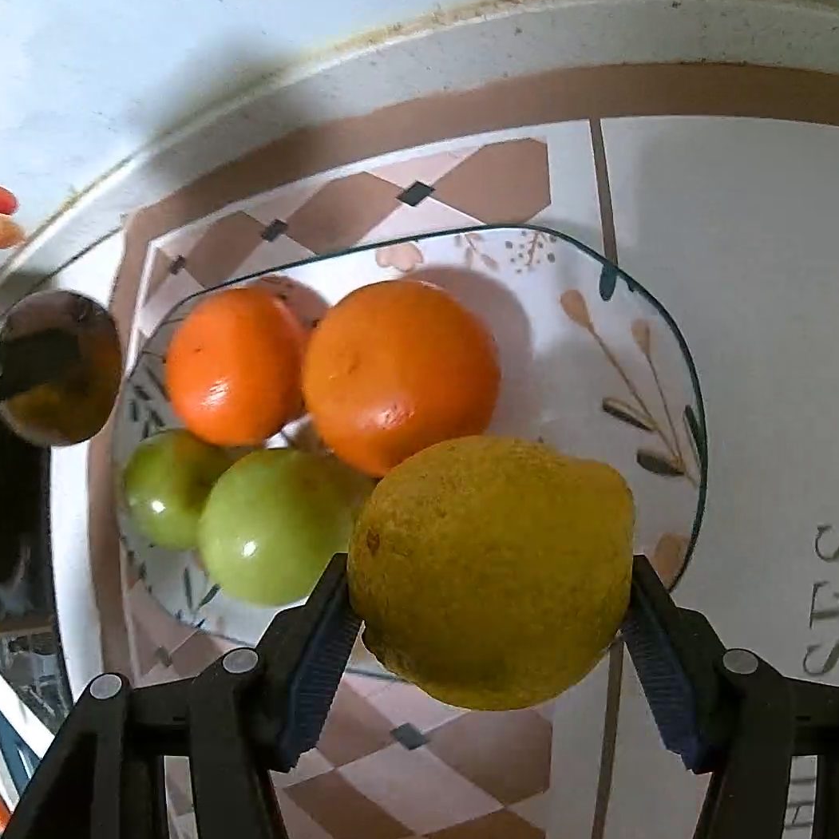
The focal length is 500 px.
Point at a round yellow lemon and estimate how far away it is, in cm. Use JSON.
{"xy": [489, 551], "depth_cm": 8.4}
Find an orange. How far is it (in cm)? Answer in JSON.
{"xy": [401, 374], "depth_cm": 13.4}
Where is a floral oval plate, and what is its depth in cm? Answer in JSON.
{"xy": [595, 364], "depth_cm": 16.3}
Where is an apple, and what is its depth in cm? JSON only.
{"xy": [170, 475], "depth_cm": 16.2}
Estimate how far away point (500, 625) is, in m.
0.083
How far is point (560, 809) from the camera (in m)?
0.160
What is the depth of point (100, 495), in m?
0.254
